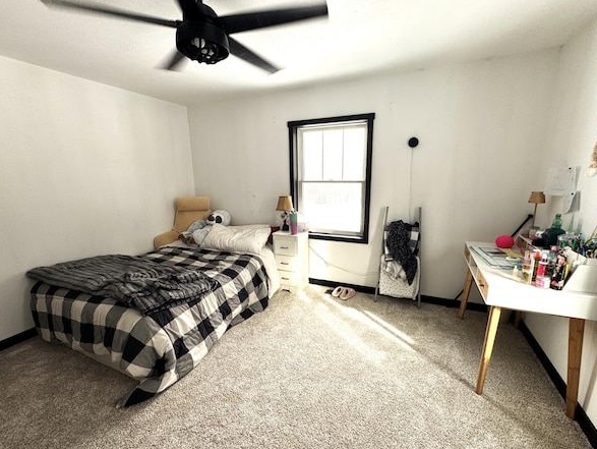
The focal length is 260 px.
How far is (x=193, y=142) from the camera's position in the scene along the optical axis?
3.69 metres

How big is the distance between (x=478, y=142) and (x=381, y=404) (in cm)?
235

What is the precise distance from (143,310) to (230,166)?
2.30 metres

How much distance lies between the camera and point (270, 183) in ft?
10.9

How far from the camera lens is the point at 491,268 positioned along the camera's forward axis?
5.42 feet

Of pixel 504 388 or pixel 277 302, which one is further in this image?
pixel 277 302

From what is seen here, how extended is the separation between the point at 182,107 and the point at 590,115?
160 inches

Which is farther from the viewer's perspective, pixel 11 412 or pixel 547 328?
pixel 547 328

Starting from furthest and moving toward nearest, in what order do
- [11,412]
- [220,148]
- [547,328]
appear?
[220,148], [547,328], [11,412]

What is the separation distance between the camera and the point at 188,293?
1.90 metres

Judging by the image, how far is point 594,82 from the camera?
1.62m

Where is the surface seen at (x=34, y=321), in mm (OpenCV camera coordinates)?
(-2321, 853, 2240)

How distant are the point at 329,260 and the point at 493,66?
2.42 m

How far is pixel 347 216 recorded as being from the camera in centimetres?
308

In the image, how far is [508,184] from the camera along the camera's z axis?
234 cm

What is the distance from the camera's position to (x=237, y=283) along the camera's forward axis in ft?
7.83

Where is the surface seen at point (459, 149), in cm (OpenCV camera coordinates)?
(152, -71, 245)

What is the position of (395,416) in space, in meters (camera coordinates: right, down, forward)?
(0.56, 1.11, 1.44)

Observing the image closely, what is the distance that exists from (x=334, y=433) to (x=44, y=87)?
3512 millimetres

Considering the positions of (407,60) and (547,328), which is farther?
(407,60)

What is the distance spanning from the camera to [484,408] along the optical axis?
1.48 m

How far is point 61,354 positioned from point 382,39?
11.4ft

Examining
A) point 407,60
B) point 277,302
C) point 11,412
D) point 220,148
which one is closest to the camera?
point 11,412
